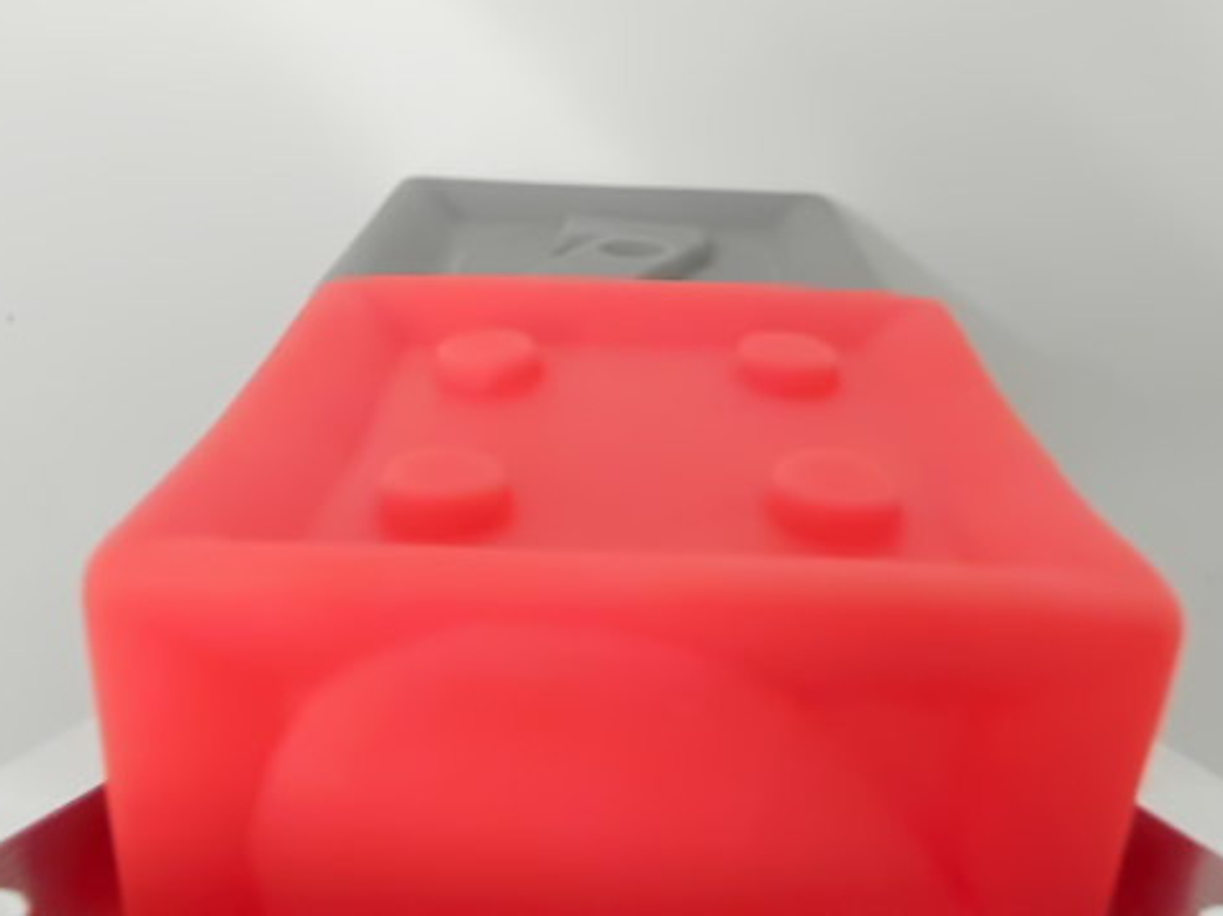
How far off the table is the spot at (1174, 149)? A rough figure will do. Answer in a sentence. The spot at (1174, 149) is 0.00 m above the table.
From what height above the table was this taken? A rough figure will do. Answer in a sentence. The camera is 0.16 m above the table.
